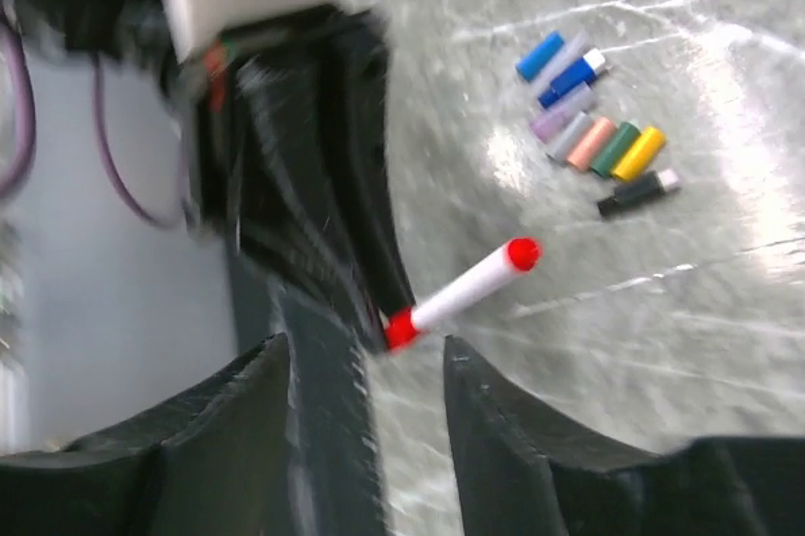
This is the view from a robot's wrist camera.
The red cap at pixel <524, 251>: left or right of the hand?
right
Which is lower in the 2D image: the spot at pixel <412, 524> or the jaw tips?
The spot at pixel <412, 524>
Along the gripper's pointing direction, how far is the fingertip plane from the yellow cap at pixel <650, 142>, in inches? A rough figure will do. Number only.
6
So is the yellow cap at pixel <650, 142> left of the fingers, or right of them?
right
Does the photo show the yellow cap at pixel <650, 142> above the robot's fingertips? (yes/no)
Yes
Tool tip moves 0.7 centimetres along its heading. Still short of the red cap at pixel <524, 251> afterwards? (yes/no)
Yes
